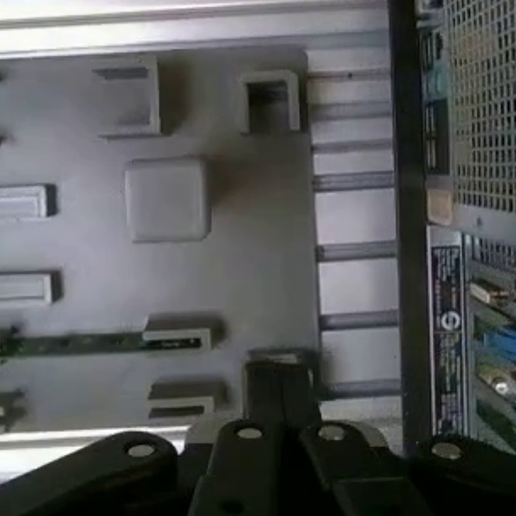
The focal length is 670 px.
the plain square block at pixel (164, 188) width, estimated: 1in
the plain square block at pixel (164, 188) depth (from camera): 9in
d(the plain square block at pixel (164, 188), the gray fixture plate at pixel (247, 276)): 6in
